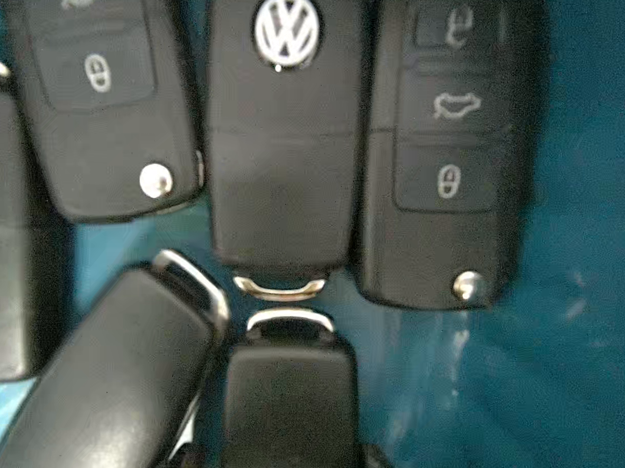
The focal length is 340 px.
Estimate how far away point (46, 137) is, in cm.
6.5
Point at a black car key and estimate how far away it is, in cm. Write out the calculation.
Pixel: (96, 37)
Endpoints: (21, 94), (186, 57)
Span in pixels = sqrt((186 - 21)^2 + (94 - 57)^2) = 169 px
Actual span ≈ 3.1 cm
Depth = focal length * actual span / span in pixels = 340 * 3.1 / 169 = 6.2 cm
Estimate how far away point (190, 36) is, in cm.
7.3
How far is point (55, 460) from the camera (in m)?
0.07
